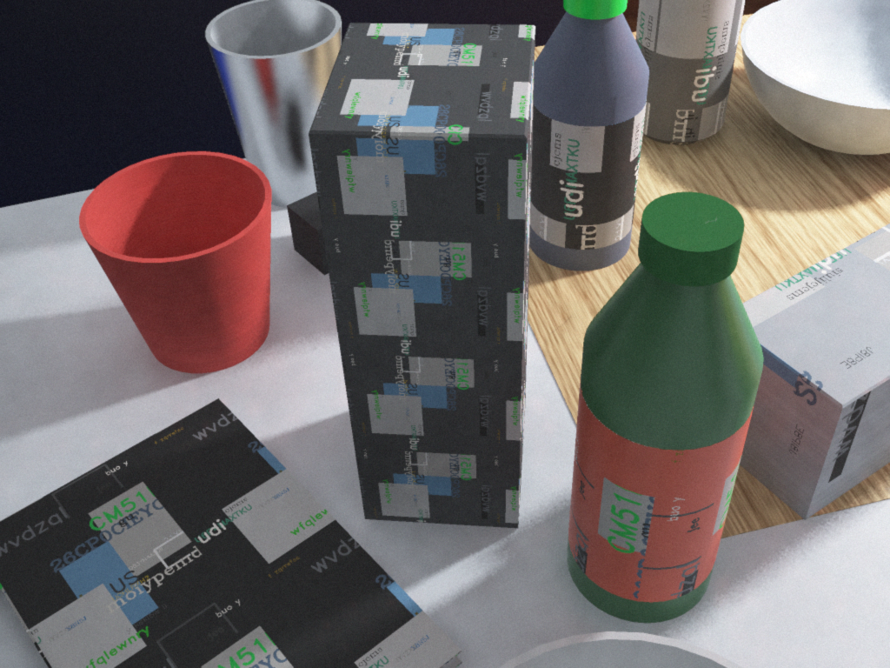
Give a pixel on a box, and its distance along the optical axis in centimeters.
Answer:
(431,261), 33.7 centimeters

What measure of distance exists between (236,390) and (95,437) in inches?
2.74

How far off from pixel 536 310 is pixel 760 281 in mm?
124

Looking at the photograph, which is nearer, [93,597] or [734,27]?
[93,597]

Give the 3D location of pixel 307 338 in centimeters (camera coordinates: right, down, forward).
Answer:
(-7.2, 0.2, 52.5)

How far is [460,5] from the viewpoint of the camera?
3.282 ft

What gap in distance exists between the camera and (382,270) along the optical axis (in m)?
0.342

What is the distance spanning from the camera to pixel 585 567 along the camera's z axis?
15.48 inches

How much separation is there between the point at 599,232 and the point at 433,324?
210mm

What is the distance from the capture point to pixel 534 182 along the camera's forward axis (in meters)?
0.539

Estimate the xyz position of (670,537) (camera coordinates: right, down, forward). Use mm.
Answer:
(80, 72, 358)

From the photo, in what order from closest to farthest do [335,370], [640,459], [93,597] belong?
[640,459], [93,597], [335,370]

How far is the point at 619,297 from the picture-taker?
32.3cm

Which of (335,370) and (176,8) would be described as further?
(176,8)

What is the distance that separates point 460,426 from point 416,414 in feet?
0.058

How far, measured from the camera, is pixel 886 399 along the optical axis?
403mm

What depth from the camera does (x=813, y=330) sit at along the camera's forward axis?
413 millimetres

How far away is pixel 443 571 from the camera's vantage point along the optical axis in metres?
0.418
